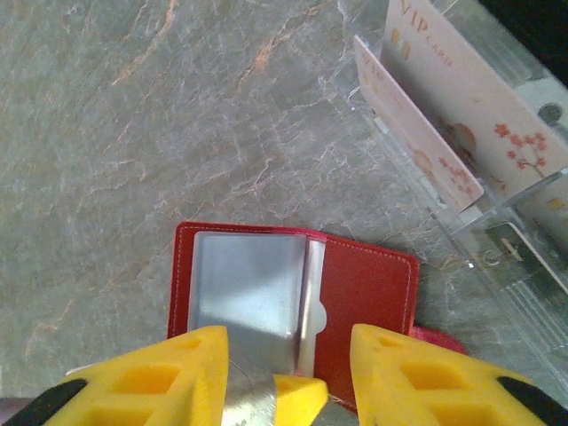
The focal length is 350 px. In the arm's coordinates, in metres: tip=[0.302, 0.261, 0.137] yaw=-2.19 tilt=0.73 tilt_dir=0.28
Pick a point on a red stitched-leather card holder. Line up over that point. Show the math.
Red stitched-leather card holder: at (369, 281)
Where the gripper would land: (406, 273)
Error right in the picture ≈ -0.021 m
Error up in the picture ≈ -0.006 m
Picture right, in the arm's axes = (cos(yaw), sin(yaw)) = (cos(-2.19), sin(-2.19)) = (-0.580, -0.814)
Picture up, in the arm's axes = (-sin(yaw), cos(yaw)) = (0.814, -0.580)
Move = error right × picture right + error up × picture up = -0.021 × (-0.580, -0.814) + (-0.006) × (0.814, -0.580) = (0.007, 0.021) m
Goal = tip + move = (0.302, 0.261) + (0.007, 0.021) = (0.309, 0.282) m
Length of the move = √(0.007² + 0.021²) = 0.022 m
Lined up already (within 0.02 m)? 0.022 ≥ 0.02, so no
